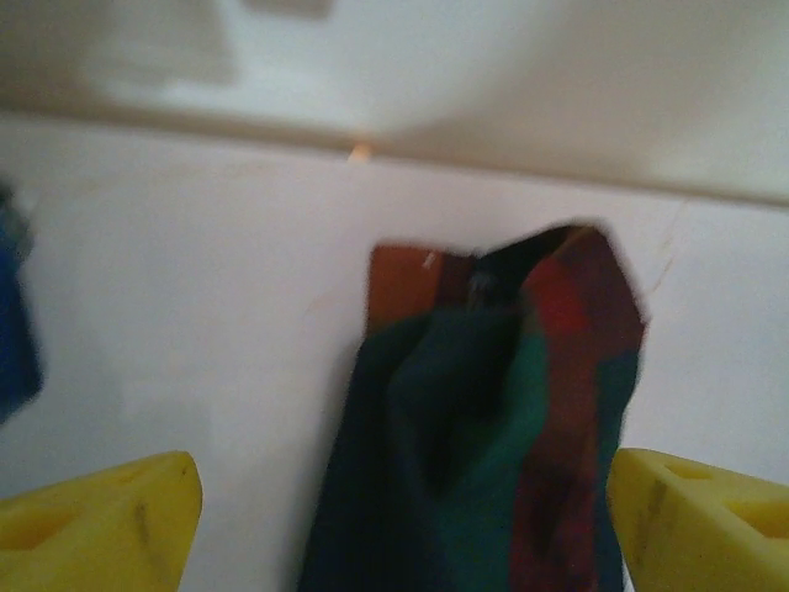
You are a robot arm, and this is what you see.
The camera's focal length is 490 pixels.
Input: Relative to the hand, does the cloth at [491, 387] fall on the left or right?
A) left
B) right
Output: B
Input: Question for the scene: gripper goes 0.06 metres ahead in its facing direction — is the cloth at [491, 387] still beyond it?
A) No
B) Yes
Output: B
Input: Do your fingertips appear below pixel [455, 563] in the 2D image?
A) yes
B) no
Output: B
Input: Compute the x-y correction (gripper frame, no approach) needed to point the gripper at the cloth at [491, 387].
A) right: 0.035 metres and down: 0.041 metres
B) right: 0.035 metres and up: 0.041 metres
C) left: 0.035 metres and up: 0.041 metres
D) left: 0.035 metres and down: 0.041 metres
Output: A
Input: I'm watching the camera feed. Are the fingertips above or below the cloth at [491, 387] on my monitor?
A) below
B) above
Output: A
